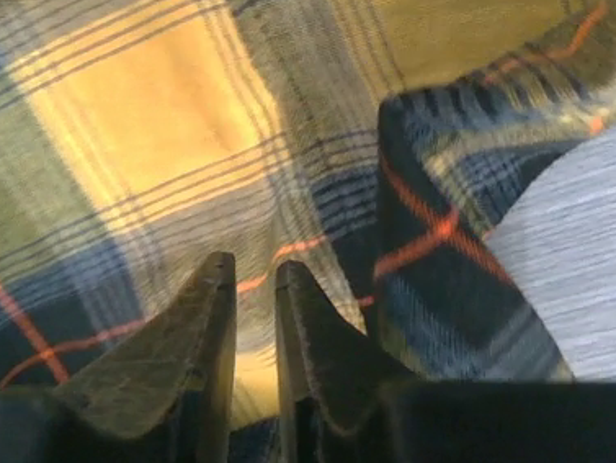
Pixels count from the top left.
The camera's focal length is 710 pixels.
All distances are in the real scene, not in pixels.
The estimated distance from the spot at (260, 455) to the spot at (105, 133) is 12 cm.
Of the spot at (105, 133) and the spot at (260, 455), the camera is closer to the spot at (105, 133).
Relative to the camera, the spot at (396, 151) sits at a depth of 14 cm.
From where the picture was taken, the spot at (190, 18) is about 15 cm away.
